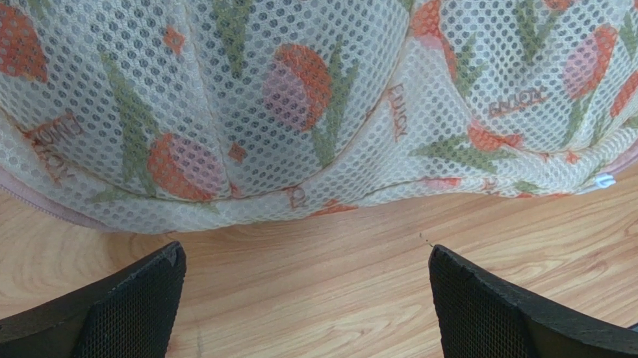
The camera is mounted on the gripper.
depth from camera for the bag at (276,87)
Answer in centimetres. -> Estimated at 12.6 centimetres.
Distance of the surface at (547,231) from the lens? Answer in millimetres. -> It's 243 millimetres away.
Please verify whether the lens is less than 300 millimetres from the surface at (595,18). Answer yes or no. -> Yes
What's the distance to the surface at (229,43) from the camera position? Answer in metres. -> It's 0.116 metres away.
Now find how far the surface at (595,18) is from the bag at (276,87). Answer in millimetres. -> I get 117 millimetres.
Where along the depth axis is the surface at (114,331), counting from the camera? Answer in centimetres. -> The depth is 9.1 centimetres.
